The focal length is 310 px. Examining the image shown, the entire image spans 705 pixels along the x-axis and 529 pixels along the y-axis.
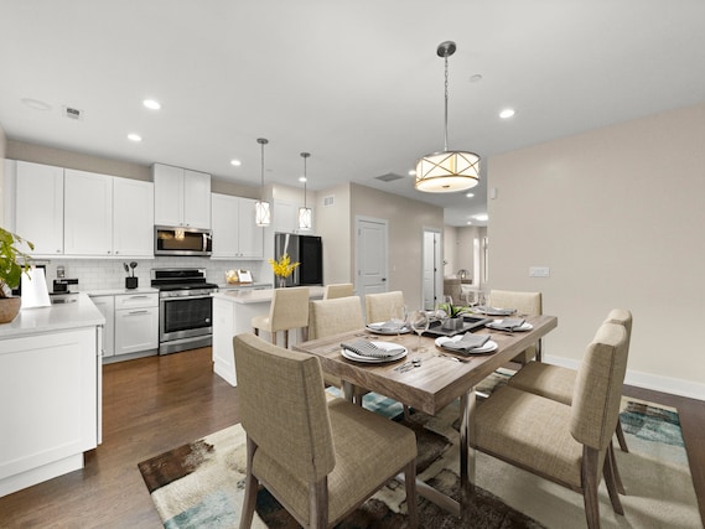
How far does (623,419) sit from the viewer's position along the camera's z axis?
7.68 ft

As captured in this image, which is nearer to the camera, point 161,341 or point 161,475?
point 161,475

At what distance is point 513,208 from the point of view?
382 cm

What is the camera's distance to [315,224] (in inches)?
231

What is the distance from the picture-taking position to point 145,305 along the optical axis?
4034 mm

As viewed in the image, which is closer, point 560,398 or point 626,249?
point 560,398

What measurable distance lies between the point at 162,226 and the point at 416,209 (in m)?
4.73

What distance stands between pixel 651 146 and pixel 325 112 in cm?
313

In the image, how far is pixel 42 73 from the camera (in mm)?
2316

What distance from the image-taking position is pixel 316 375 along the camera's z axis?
0.93 m

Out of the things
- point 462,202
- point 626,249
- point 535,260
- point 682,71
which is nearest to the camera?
point 682,71

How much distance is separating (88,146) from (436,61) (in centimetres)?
408

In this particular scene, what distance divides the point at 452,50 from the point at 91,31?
225 cm

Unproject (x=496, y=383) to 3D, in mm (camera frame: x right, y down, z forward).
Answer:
(1370, 1134, 2927)

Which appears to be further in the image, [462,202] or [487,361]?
[462,202]

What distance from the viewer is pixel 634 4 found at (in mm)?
1655

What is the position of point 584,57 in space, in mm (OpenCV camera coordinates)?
(1577, -1405, 2087)

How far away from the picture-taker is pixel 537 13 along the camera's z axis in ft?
5.64

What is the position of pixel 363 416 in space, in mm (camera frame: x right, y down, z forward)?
(53, 699, 1416)

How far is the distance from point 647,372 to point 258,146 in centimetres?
477

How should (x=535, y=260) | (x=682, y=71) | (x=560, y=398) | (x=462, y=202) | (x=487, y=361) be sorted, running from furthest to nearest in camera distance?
(x=462, y=202)
(x=535, y=260)
(x=682, y=71)
(x=560, y=398)
(x=487, y=361)

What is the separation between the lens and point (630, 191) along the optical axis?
3048 mm

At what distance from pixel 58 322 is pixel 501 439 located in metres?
2.43
